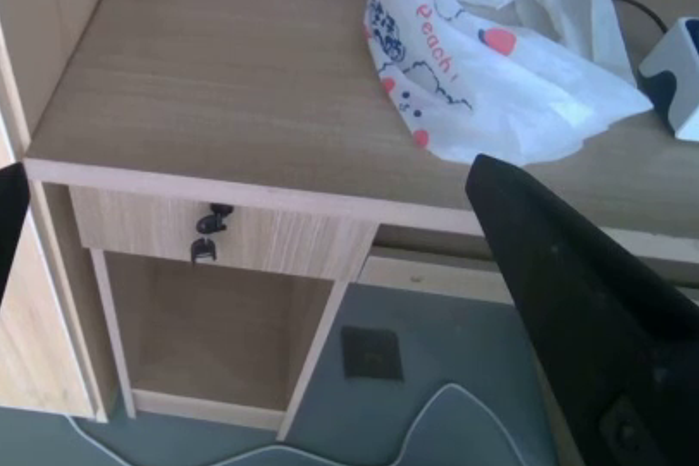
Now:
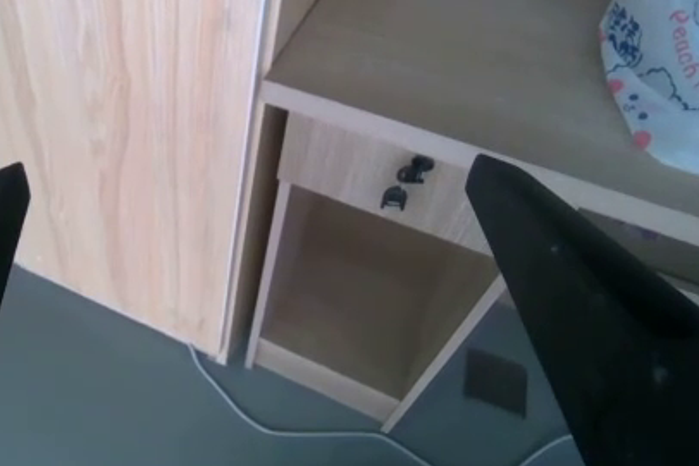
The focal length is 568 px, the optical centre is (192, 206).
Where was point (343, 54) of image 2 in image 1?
[112, 104]
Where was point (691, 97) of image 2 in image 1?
[452, 90]
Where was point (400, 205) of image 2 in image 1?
[211, 254]
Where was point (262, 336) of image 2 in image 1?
[134, 387]
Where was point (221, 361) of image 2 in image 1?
[102, 420]
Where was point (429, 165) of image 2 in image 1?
[228, 210]
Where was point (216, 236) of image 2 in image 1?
[42, 315]
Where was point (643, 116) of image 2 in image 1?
[417, 113]
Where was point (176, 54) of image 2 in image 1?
out of view
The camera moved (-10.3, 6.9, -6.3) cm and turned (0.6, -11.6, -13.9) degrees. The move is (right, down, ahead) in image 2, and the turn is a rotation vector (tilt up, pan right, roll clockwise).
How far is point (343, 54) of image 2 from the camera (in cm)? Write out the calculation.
In image 1: (112, 104)
Lens distortion: small
With the camera's turn undone = (112, 104) rotated by (-0.6, 11.6, 13.9) degrees = (252, 108)
Shift in x = 252 - 343 = -91 px
Pixels from centre = 252 - 192 = 60 px
Depth = (focal length * move right - pixels from centre * move ahead) / shift = (568 * (-10.3) - 60 * (-6.3)) / (-91) = (-5850.4 - (-378)) / (-91) = -5472.4 / (-91) = 60.1 cm
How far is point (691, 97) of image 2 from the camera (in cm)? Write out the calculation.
In image 1: (452, 90)
Lens distortion: small
With the camera's turn undone = (452, 90) rotated by (-0.6, 11.6, 13.9) degrees = (630, 171)
Shift in y = 171 - 97 = 74 px
Pixels from centre = 171 - 206 = -35 px
Depth = (focal length * move down - pixels from centre * move ahead) / shift = (568 * 6.9 - (-35) * (-6.3)) / 74 = (3919.2 - 220.5) / 74 = 3698.7 / 74 = 50.0 cm
